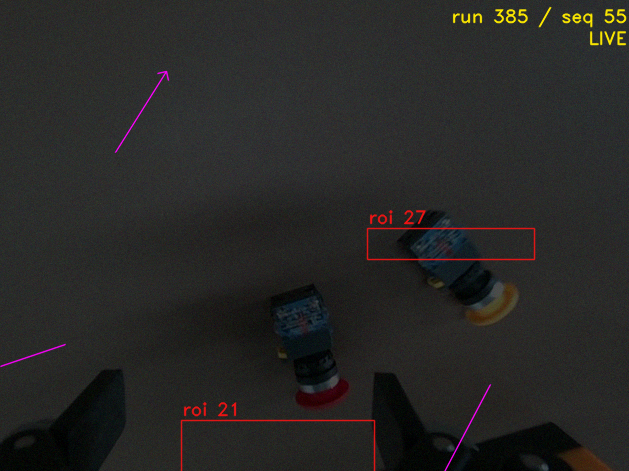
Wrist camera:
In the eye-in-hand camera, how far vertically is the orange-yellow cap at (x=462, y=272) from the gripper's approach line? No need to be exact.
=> 2 cm up
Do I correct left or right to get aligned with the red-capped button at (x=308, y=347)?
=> right
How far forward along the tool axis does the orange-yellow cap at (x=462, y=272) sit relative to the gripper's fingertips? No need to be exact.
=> 11 cm
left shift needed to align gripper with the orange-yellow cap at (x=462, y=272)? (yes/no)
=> no
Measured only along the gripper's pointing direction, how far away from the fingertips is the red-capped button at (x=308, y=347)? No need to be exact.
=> 11 cm
